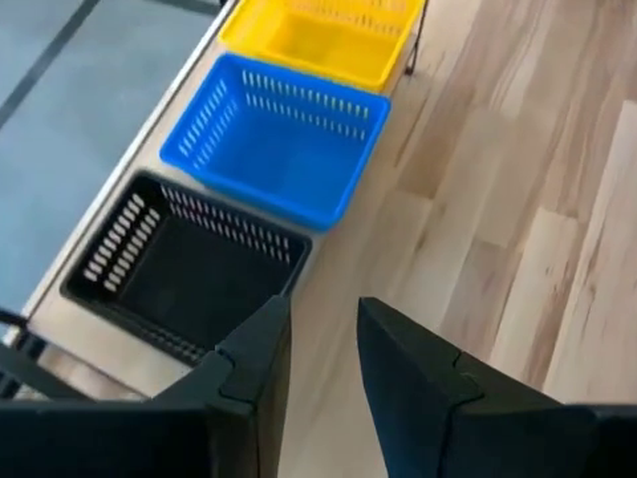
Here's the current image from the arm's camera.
the black shelf basket near (183, 272) z distance from camera = 37.7 cm
